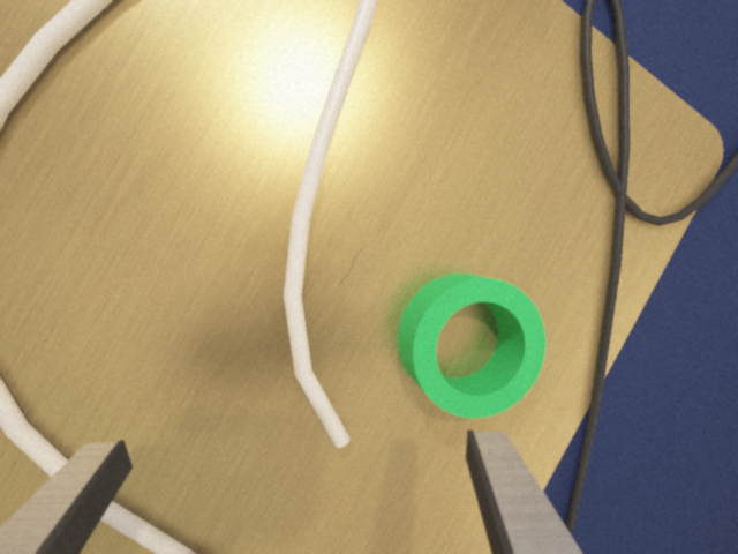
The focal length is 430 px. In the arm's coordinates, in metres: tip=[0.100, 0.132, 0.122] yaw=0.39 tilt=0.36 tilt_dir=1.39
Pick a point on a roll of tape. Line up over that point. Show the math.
Roll of tape: at (504, 362)
Spot straight below the gripper: (291, 372)
Error right in the image ≈ 0.076 m
Error up in the image ≈ -0.001 m
Image right, in the arm's axes = (cos(yaw), sin(yaw)) = (cos(0.39), sin(0.39)) = (0.925, 0.380)
Image up, in the arm's axes = (-sin(yaw), cos(yaw)) = (-0.380, 0.925)
Move = error right · image right + error up · image up = 0.076 · (0.925, 0.380) + (-0.001) · (-0.380, 0.925) = (0.071, 0.028) m
Goal = tip + move = (0.100, 0.132) + (0.071, 0.028) = (0.171, 0.160) m
Length of the move = √(0.071² + 0.028²) = 0.076 m
Lined up before the move (within 0.02 m)? 0.076 ≥ 0.02, so no
